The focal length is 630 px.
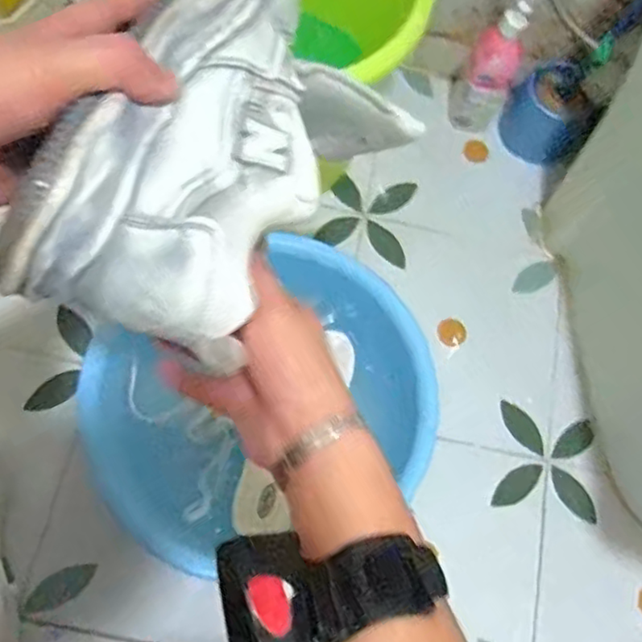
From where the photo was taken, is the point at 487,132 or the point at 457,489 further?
the point at 487,132

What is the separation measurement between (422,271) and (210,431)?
0.385 meters

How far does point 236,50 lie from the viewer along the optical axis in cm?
33.4

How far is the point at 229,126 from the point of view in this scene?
0.323 meters

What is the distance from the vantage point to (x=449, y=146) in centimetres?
96.9

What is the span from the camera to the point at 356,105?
1.371ft

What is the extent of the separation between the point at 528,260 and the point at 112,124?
751 millimetres

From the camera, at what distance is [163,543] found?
29.43 inches

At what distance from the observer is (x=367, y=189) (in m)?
0.931

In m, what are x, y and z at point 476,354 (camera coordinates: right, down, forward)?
(0.217, 0.047, 0.874)

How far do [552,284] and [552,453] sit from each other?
0.797ft

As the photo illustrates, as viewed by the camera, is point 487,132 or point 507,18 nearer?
point 507,18

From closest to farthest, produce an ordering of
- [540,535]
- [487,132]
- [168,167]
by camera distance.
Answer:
[168,167] < [540,535] < [487,132]

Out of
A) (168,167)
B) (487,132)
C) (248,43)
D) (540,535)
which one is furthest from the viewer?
(487,132)

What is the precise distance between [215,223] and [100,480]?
54.8 centimetres

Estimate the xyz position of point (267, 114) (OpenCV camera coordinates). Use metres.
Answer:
(-0.029, -0.111, 0.343)

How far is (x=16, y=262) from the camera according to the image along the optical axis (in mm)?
273

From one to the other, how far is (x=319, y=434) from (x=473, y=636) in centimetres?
58.2

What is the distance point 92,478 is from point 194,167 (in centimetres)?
55.6

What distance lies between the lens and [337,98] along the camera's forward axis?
0.410m

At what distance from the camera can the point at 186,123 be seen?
0.309 meters

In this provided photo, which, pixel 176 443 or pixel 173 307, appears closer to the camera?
pixel 173 307

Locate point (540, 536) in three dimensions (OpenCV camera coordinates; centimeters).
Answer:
(28.4, 27.9, 80.0)
